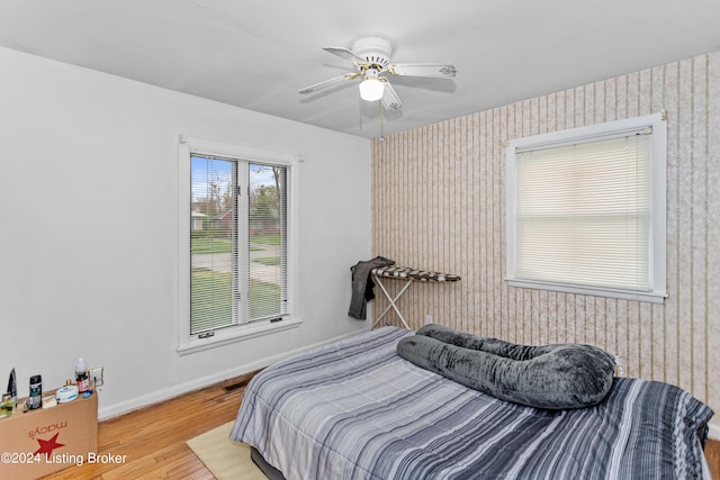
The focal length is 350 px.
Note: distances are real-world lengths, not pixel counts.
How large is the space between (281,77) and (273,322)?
7.37 ft

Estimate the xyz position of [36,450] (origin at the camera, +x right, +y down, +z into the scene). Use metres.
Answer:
(-1.77, 1.15, 1.92)

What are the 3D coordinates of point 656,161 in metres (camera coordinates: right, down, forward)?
(2.06, -0.55, 2.44)

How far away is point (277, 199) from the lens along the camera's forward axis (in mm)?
3582

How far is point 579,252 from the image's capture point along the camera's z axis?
2.84 metres

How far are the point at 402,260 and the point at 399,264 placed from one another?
0.06m

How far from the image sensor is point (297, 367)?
6.59ft

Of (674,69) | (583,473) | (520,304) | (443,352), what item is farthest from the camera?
(520,304)

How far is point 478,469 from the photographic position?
47.3 inches

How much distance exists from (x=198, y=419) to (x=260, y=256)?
148cm

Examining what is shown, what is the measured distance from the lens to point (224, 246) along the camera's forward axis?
3197 millimetres

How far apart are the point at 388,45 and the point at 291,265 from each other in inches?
90.6

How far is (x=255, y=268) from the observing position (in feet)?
11.2

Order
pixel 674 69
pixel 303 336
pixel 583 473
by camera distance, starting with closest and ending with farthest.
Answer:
pixel 583 473, pixel 674 69, pixel 303 336

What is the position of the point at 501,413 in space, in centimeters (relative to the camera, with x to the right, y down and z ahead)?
(65, 79, 161)

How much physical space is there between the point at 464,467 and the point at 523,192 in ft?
8.24

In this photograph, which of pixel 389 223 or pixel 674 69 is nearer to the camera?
pixel 674 69

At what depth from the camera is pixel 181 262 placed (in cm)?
286

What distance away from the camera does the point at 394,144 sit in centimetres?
411

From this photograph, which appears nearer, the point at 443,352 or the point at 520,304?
the point at 443,352

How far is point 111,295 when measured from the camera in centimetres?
254

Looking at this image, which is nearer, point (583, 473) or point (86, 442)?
point (583, 473)

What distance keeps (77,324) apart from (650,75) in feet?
14.2
